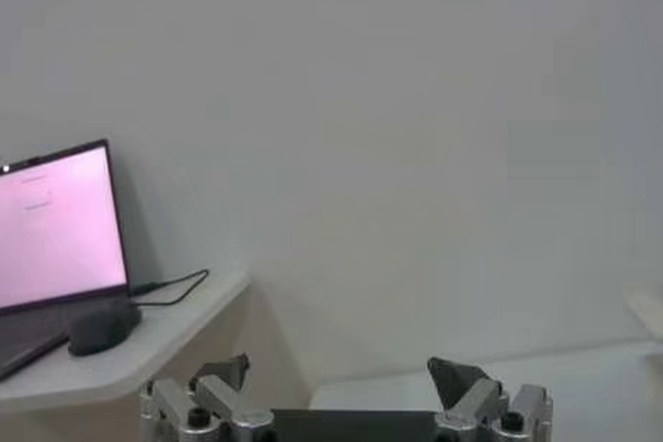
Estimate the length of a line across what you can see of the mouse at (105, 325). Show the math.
True size ~ 8.8 cm
Edge pixels: (69, 345), (139, 308)
Apparent size = sqrt((139 - 69)**2 + (345 - 308)**2) = 79 px
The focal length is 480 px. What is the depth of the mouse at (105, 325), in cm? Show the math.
Depth = focal length * true size / apparent size = 480 * 8.8 / 79 = 53.5 cm
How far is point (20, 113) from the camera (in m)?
0.773
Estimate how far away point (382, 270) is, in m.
0.705
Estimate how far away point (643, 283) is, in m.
0.636
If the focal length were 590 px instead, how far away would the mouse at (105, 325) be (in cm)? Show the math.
Depth = focal length * true size / apparent size = 590 * 8.8 / 79 = 65.7 cm
